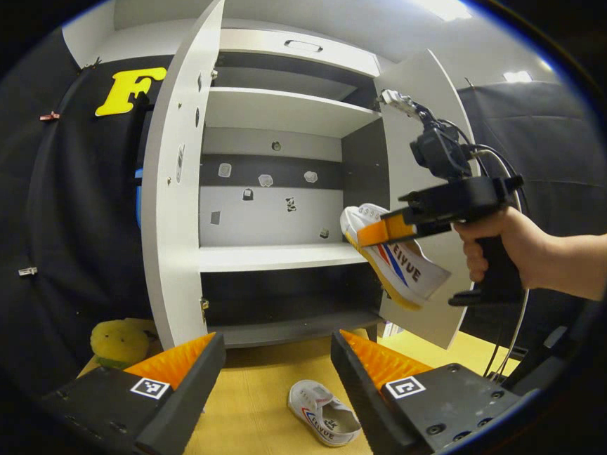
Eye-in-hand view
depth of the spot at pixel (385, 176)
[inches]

Looks like 22.7 inches.

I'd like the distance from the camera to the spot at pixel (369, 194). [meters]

Maybe 0.653 meters.

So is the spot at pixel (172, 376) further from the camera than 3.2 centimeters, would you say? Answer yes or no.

Yes.

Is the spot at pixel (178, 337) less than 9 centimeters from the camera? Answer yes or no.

No.

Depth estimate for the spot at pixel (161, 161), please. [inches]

The camera is 6.1 inches from the spot at pixel (161, 161).

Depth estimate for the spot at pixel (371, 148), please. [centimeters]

It's about 62.5 centimeters away.

